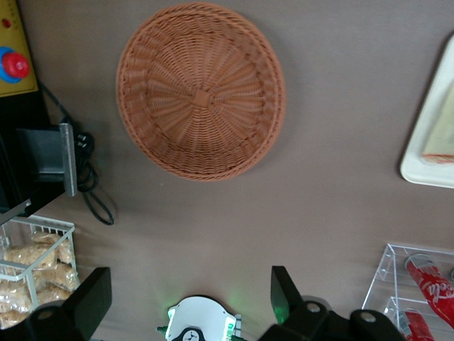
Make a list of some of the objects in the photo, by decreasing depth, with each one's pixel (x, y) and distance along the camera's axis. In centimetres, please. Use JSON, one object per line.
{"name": "white wire basket", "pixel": [18, 231], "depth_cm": 72.5}
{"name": "plastic-wrapped bread", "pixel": [64, 275], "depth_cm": 70.2}
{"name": "plastic-wrapped bread", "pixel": [51, 293], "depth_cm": 69.3}
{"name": "plastic-wrapped bread", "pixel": [65, 252], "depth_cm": 68.3}
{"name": "plastic-wrapped bread", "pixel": [25, 255], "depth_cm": 63.3}
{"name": "clear plastic bin", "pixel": [392, 290], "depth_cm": 63.0}
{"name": "red soda can", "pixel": [413, 326], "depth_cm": 52.8}
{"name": "white plastic tray", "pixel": [414, 168], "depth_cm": 50.9}
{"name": "red soda can", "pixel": [438, 292], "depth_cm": 49.7}
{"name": "round wicker basket", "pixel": [201, 89], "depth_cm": 49.6}

